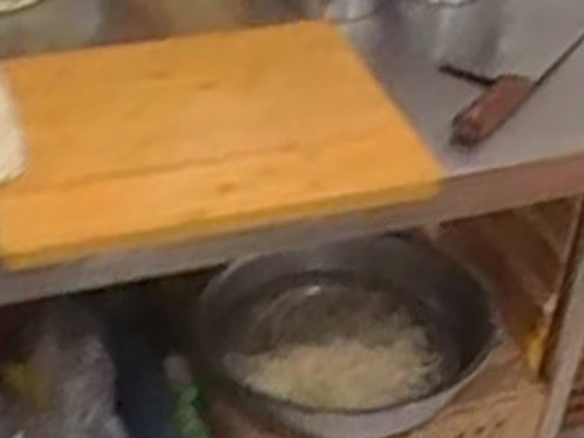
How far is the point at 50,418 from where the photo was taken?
149.4cm

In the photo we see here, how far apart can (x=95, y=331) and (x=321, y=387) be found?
11.53 inches

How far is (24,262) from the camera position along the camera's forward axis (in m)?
1.030

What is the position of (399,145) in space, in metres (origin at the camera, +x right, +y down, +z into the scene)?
(0.104, -0.071, 1.196)

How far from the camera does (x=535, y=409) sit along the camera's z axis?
155.5 cm

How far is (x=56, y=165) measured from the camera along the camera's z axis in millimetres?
1330

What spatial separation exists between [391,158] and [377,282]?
1.467ft

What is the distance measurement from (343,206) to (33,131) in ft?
1.329

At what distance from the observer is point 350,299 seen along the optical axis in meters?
1.566

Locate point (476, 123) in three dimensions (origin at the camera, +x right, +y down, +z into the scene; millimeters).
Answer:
(175, -91, 1181)

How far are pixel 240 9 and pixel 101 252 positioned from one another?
45.5cm

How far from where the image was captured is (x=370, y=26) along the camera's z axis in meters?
1.364

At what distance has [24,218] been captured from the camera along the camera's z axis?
1.020 meters

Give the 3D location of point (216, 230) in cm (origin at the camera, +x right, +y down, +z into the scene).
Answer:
(-6.6, 1.0, 106.5)

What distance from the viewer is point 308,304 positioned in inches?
61.09

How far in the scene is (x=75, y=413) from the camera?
1.501 meters

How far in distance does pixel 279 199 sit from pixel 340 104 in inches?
7.71

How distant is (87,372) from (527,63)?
2.121 ft
